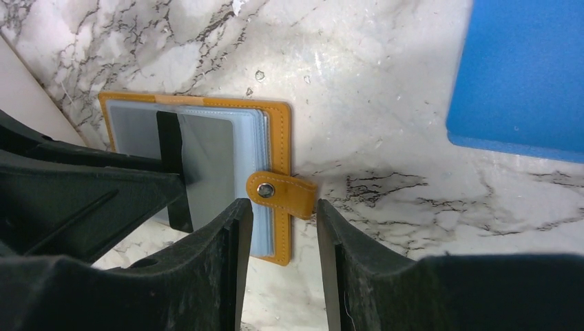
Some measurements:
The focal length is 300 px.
Check the distance from my fingertips to the card holder at x=290, y=201. Report lengths in centimeters. Round it. Return JSON. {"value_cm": 2}
